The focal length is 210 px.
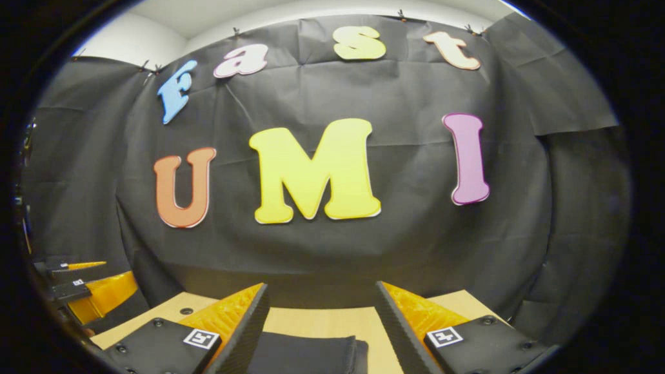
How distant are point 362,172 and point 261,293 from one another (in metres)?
0.486

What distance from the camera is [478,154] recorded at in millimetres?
540

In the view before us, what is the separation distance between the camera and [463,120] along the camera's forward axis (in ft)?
1.792

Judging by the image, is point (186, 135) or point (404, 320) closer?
point (404, 320)

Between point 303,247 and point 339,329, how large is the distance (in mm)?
298

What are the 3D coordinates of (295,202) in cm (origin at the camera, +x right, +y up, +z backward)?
(-10.2, -5.0, -56.7)

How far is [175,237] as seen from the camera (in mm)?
502

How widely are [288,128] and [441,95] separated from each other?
0.529 metres

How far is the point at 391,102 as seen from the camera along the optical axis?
0.582 m

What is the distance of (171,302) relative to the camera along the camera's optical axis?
1.546 ft

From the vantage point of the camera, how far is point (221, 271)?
0.535 meters

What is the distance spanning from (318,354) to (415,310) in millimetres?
435

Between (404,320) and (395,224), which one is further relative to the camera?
(395,224)

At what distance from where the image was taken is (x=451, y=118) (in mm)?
552

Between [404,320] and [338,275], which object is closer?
[404,320]

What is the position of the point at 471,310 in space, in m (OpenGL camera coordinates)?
(0.441, -0.414, -0.414)

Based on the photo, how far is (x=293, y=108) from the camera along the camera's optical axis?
0.584 metres

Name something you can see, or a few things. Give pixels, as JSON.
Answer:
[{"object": "jeans", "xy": [306, 364]}]
